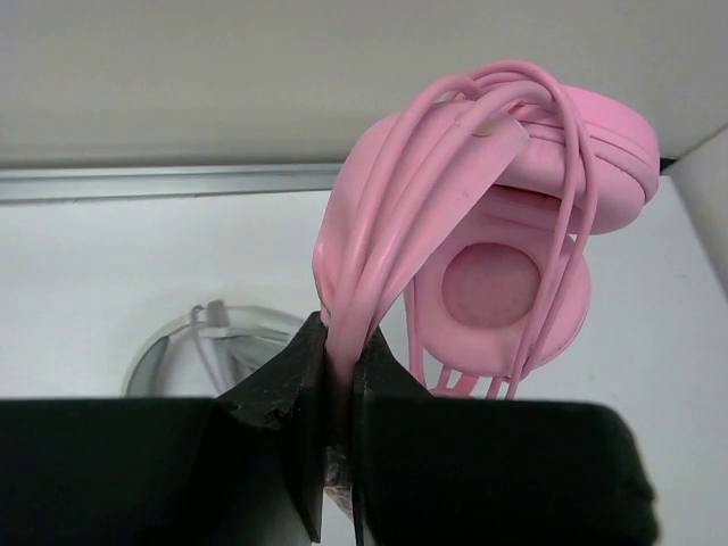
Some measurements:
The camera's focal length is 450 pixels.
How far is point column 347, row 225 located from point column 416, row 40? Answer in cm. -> 39.8 cm
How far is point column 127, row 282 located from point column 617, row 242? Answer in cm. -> 68.1 cm
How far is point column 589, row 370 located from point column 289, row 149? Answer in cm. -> 49.3 cm
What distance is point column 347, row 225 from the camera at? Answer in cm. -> 11.4 cm
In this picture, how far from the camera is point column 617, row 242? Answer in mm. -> 680 mm
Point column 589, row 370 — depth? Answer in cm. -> 59.1 cm
